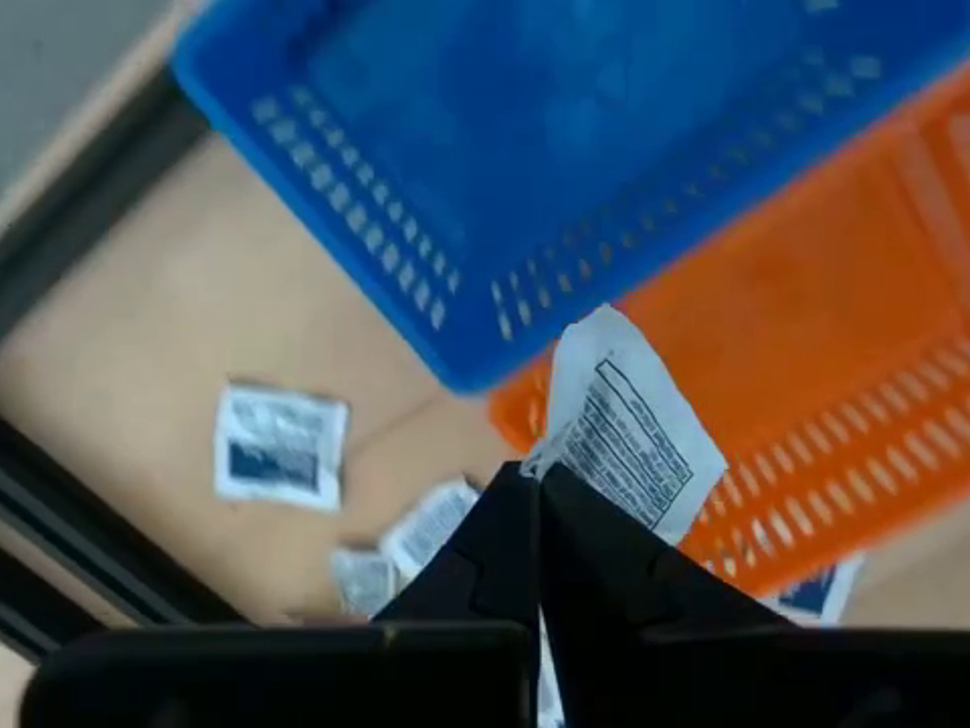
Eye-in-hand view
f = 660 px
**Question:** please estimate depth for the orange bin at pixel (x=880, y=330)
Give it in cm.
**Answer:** I'd say 22.2 cm.

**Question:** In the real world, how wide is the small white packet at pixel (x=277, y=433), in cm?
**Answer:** Probably around 4.8 cm.

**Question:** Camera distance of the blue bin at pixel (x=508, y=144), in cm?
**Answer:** 20.0 cm, roughly.

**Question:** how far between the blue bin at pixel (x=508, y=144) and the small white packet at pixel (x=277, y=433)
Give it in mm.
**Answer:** Best guess: 133 mm.

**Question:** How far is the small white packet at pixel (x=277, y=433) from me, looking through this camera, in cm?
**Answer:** It's about 24.6 cm away.

